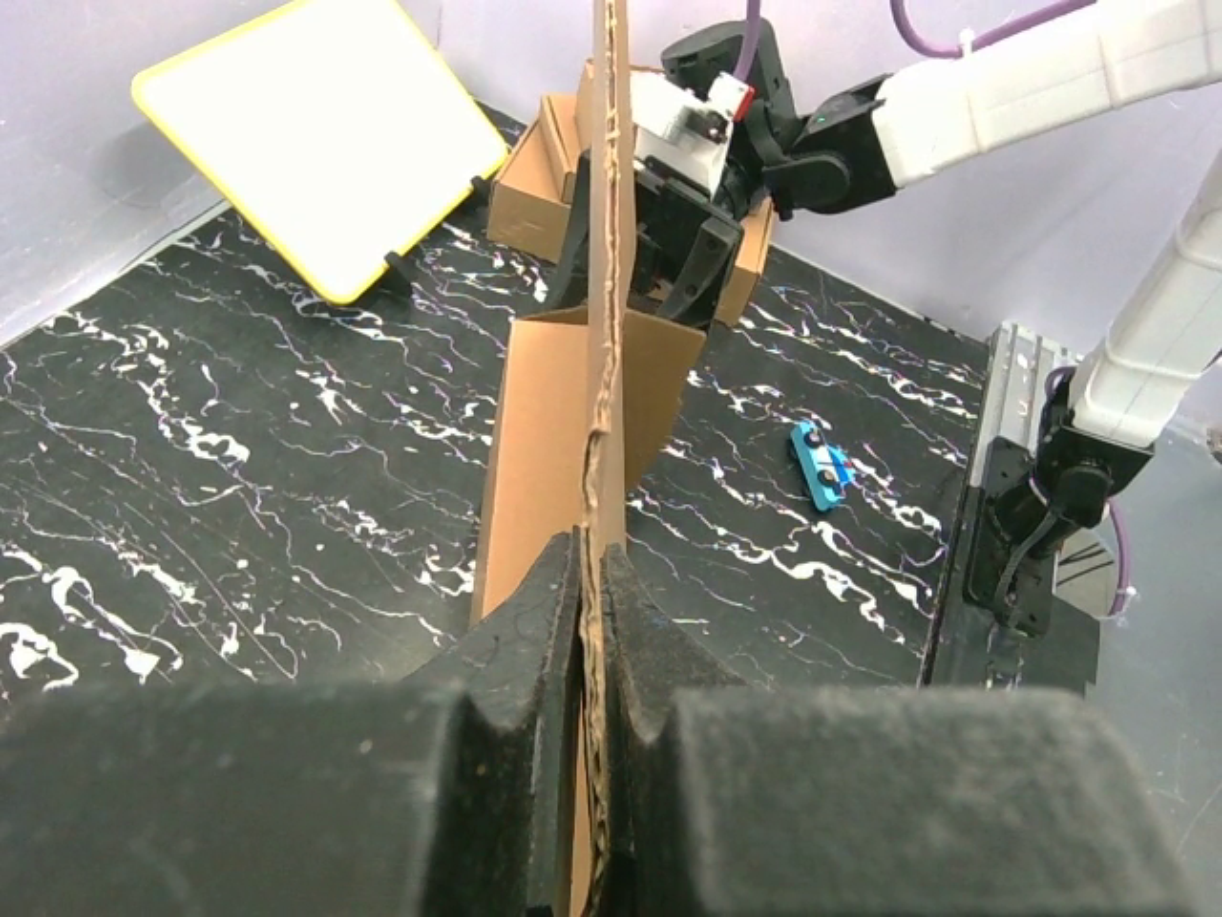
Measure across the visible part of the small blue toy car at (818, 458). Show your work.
True size ≈ 7.7 cm
Opposite edges: (800, 422), (839, 501)
Size in pixels = √((839 - 800)² + (501 - 422)²) = 88 px
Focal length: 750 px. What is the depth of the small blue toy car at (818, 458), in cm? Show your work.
Distance from the camera = focal length · true size / size in pixels = 750 · 7.7 / 88 = 65.6 cm
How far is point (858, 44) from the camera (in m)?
0.71
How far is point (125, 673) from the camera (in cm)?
43.3
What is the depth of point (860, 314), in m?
0.79
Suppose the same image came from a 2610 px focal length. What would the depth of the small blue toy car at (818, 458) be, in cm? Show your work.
Distance from the camera = focal length · true size / size in pixels = 2610 · 7.7 / 88 = 228.4 cm
